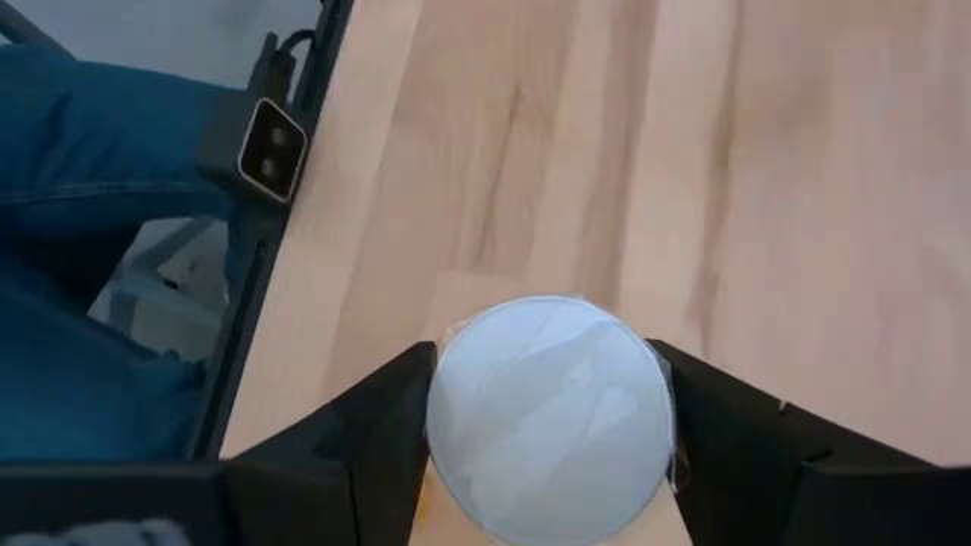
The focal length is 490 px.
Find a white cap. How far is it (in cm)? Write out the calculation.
Location: (551, 422)
Opposite edges: (427, 420), (671, 420)
Size in pixels = 671 - 427 = 244 px
True size: about 4.4 cm
Depth = focal length * true size / size in pixels = 490 * 4.4 / 244 = 8.8 cm
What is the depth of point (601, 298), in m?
0.247
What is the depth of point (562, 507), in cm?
8.5
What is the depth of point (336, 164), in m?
0.281
